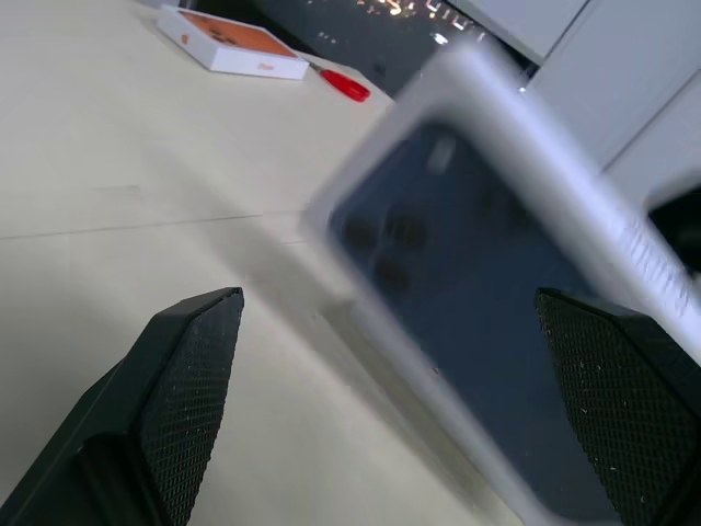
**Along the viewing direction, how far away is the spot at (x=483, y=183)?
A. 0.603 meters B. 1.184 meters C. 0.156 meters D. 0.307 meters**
C.

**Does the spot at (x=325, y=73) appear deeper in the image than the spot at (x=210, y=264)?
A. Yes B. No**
A.

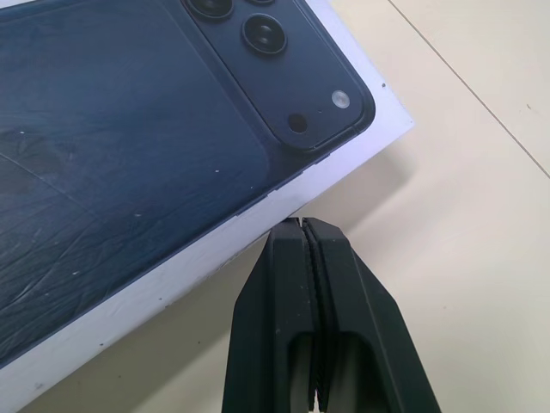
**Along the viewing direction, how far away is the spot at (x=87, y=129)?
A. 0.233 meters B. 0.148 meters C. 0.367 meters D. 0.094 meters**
D.

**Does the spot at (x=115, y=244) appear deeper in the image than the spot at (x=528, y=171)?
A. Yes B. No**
B.

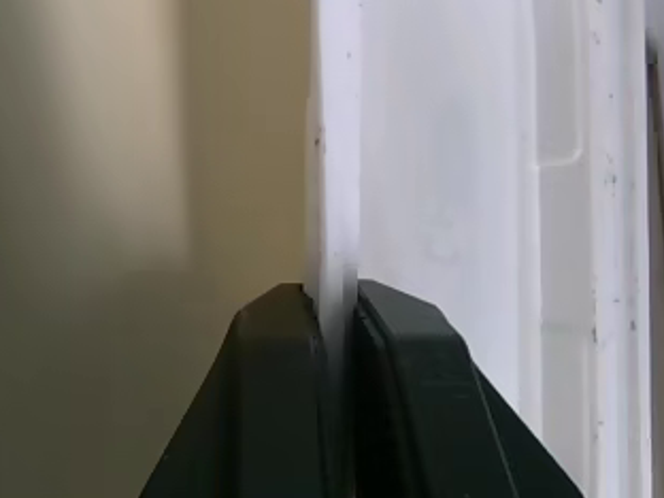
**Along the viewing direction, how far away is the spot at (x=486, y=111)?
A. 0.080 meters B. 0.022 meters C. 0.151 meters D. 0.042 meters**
C.

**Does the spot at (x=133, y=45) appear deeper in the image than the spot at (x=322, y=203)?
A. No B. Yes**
B.

